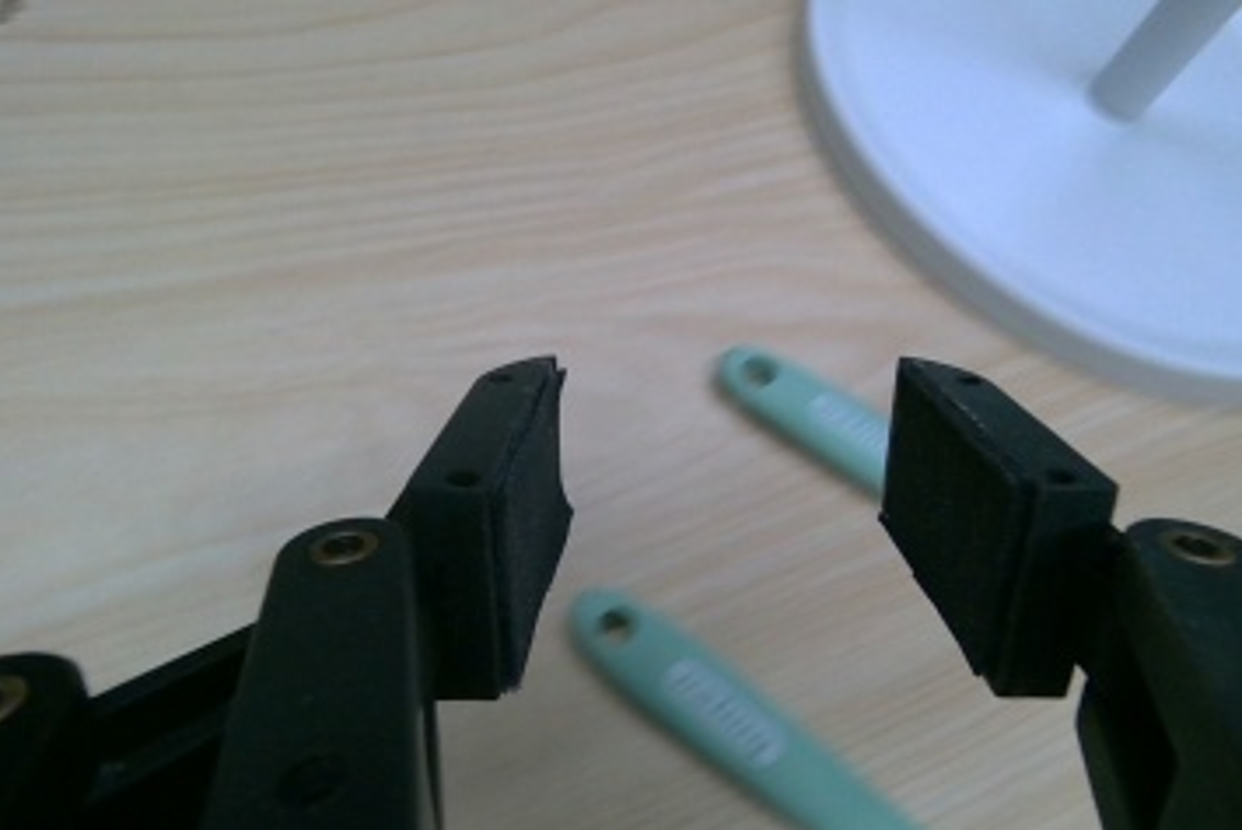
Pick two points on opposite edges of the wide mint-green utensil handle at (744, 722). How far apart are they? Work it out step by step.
True size ≈ 1.4 cm
Edges: (713, 762), (763, 699)
Size in the image = √((763 - 713)² + (762 - 699)²) = 80 px
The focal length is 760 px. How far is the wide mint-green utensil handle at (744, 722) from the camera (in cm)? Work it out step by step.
Depth = focal length · true size / size in the image = 760 · 1.4 / 80 = 13.3 cm
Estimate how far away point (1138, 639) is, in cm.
6.8
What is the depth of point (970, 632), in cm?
8.8
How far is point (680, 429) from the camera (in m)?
0.17
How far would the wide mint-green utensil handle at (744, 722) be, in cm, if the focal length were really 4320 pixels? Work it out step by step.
Depth = focal length · true size / size in the image = 4320 · 1.4 / 80 = 75.6 cm
